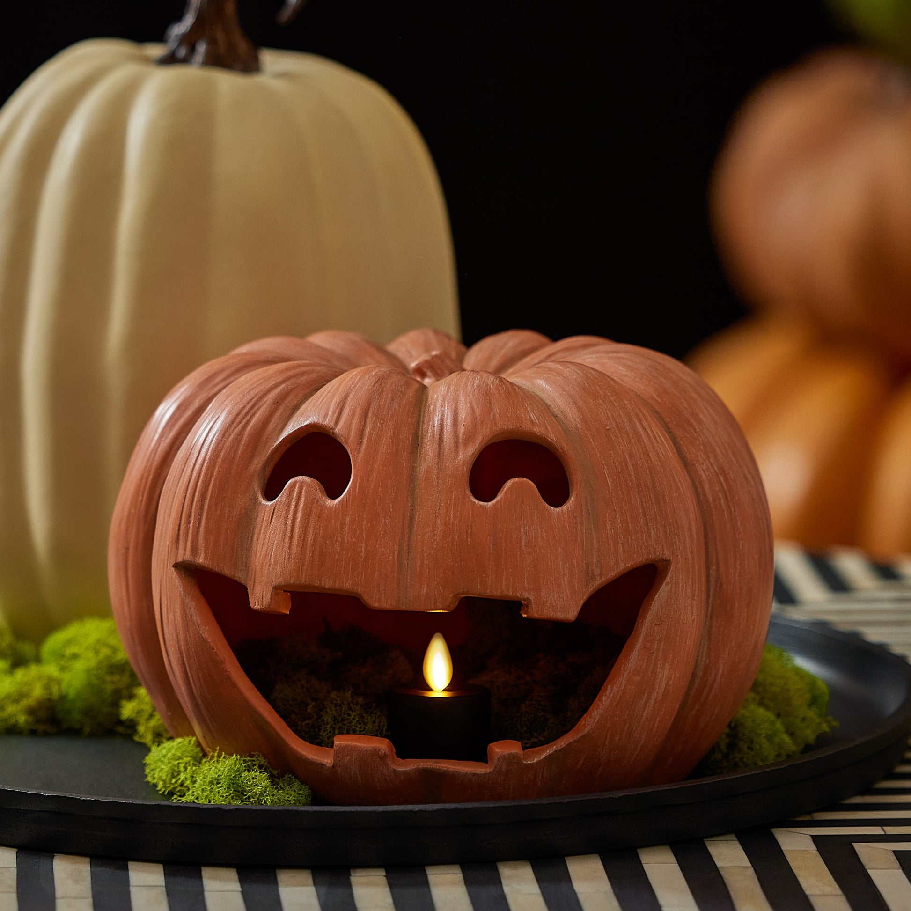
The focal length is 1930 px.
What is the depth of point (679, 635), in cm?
67.4
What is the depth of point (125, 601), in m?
0.727
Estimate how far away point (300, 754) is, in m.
0.674
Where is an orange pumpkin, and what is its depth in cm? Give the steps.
Pixel: (441, 535)
Edges: (113, 521), (769, 562)
Apparent size = sqrt((769 - 113)**2 + (562 - 521)**2) = 657 px
Physical size ~ 23.1 cm
Depth = focal length * physical size / apparent size = 1930 * 23.1 / 657 = 67.9 cm
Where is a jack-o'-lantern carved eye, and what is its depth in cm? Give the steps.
Pixel: (518, 466)
Edges: (471, 466), (566, 475)
Apparent size = sqrt((566 - 471)**2 + (475 - 466)**2) = 95 px
Physical size ~ 3.6 cm
Depth = focal length * physical size / apparent size = 1930 * 3.6 / 95 = 73.1 cm
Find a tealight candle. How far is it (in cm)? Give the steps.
Pixel: (440, 713)
Edges: (430, 641), (449, 758)
Apparent size = sqrt((449 - 430)**2 + (758 - 641)**2) = 119 px
Physical size ~ 4.2 cm
Depth = focal length * physical size / apparent size = 1930 * 4.2 / 119 = 68.1 cm
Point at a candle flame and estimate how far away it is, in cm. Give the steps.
Pixel: (437, 664)
Edges: (437, 632), (438, 691)
Apparent size = sqrt((438 - 437)**2 + (691 - 632)**2) = 59 px
Physical size ~ 2.1 cm
Depth = focal length * physical size / apparent size = 1930 * 2.1 / 59 = 68.7 cm
